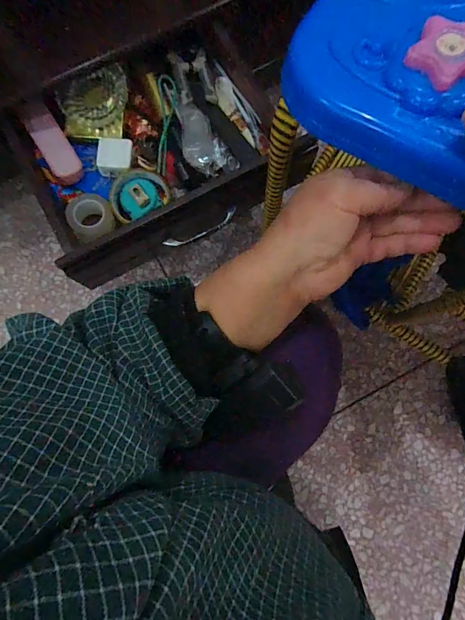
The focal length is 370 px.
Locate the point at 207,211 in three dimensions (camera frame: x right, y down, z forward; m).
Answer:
(-0.037, -0.147, 0.546)

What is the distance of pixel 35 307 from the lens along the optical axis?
2.238ft

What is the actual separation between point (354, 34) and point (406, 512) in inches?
26.85

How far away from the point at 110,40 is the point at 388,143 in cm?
48.6

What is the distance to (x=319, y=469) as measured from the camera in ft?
2.042

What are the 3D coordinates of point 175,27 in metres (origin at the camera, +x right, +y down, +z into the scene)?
(-0.083, -0.412, 0.535)

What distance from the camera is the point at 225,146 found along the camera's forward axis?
56.7 cm

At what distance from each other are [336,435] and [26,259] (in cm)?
65.6

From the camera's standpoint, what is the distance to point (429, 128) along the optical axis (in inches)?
8.07

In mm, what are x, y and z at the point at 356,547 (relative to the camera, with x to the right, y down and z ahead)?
(204, 390, 601)

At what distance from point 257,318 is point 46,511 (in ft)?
0.492

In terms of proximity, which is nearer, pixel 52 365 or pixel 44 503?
pixel 44 503

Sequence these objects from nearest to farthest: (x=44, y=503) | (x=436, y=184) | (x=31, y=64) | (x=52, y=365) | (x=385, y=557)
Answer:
(x=44, y=503), (x=52, y=365), (x=436, y=184), (x=31, y=64), (x=385, y=557)

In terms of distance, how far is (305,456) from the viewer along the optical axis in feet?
2.058

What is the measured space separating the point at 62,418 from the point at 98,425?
0.056ft

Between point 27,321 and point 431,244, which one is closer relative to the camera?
point 27,321

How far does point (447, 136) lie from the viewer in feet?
0.666

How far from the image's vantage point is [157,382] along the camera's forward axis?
0.742ft

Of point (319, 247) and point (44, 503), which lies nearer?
point (44, 503)

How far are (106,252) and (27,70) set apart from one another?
0.279 m

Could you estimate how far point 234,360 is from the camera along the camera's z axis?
24.6 centimetres

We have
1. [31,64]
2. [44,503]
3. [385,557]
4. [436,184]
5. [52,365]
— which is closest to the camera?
[44,503]

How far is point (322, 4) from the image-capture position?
22.7 centimetres
